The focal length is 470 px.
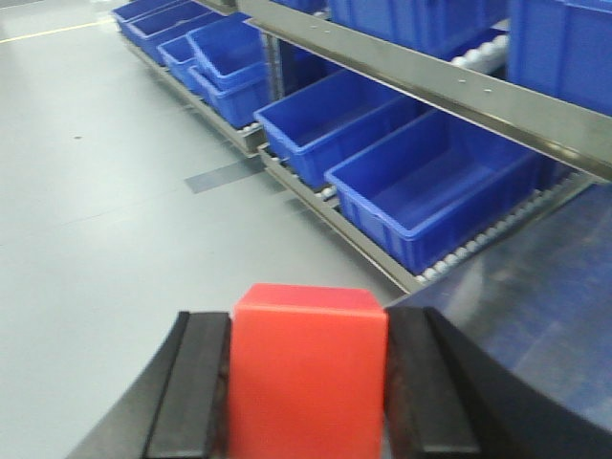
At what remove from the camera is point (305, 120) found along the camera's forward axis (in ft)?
5.456

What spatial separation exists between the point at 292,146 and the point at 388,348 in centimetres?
133.0

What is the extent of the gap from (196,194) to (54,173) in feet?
2.226

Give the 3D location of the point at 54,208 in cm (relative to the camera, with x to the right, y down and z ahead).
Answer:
(-96.4, -2.0, 182.9)

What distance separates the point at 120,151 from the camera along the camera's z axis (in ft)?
7.000

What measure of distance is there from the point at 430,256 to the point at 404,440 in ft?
3.572

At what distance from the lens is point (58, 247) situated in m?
1.652

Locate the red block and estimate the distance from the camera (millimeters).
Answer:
[308, 383], 103 millimeters

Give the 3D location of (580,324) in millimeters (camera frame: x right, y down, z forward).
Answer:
(261, 105, 456)

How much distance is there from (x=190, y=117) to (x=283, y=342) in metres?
2.370

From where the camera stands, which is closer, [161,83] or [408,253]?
[408,253]

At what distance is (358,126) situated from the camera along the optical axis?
141.4 cm

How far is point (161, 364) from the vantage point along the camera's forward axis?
0.307 feet

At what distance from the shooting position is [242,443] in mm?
103

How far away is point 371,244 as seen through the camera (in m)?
1.252

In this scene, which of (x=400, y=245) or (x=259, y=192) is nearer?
(x=400, y=245)

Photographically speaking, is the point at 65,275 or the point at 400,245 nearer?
the point at 400,245

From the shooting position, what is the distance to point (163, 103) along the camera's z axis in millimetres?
2487
